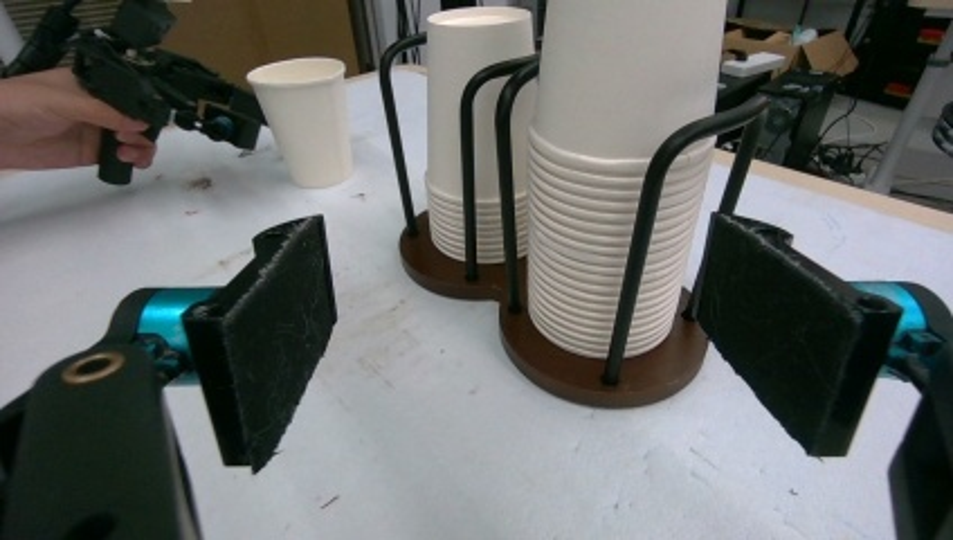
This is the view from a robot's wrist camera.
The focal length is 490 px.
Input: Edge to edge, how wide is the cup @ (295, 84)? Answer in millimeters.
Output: 61 mm.
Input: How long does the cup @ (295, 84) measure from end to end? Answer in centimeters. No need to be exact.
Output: 11 cm.
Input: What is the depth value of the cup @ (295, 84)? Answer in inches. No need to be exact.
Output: 14 in.
